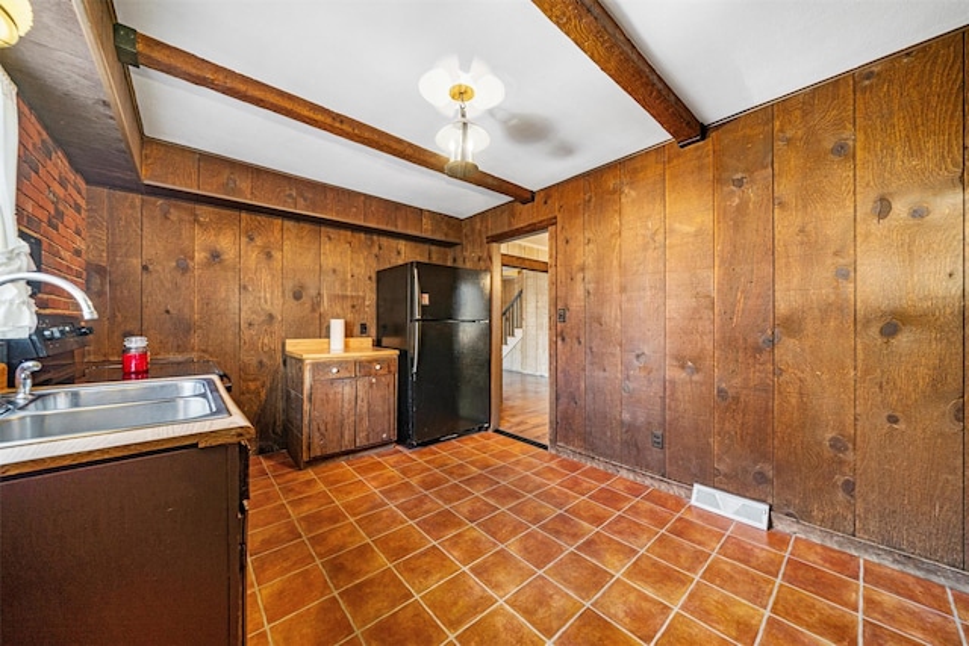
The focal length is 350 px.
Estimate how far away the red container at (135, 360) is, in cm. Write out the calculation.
Opposite edges: (135, 335), (135, 378)
Physical size ≈ 22.9 cm
Size in pixels = 378 - 335 = 43 px
Distance = focal length * physical size / size in pixels = 350 * 22.9 / 43 = 186.4 cm
